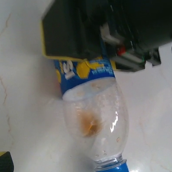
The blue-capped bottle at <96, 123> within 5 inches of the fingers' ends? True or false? True
